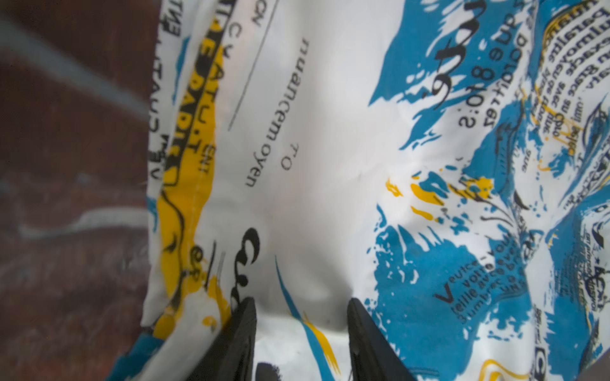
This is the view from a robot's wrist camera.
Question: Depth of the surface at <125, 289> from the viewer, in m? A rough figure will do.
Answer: 0.08 metres

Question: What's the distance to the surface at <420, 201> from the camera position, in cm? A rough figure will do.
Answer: 11 centimetres

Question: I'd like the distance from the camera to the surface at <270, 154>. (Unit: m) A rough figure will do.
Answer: 0.09 metres

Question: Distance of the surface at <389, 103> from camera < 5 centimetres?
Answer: no

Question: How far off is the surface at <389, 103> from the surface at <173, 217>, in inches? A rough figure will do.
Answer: 4 inches

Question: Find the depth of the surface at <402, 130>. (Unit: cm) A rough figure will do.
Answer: 10 centimetres

